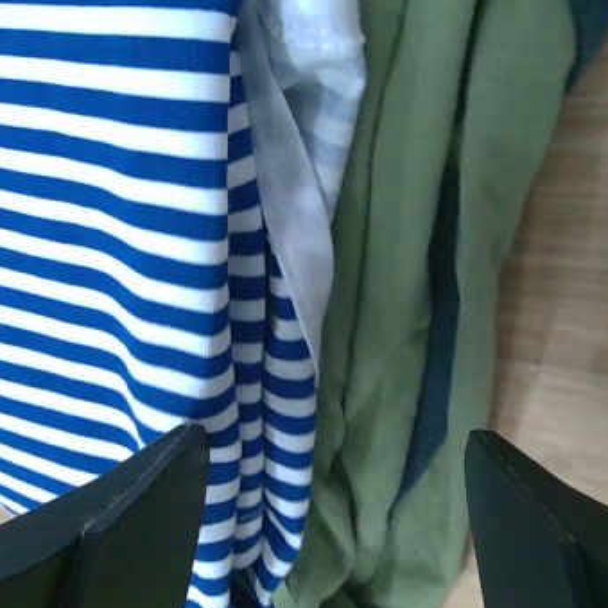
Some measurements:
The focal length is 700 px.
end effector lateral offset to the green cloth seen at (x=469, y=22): right 0.027 meters
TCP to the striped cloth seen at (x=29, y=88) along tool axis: 0.051 meters
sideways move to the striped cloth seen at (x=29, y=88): left 0.062 meters
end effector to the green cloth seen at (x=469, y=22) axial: 0.055 meters
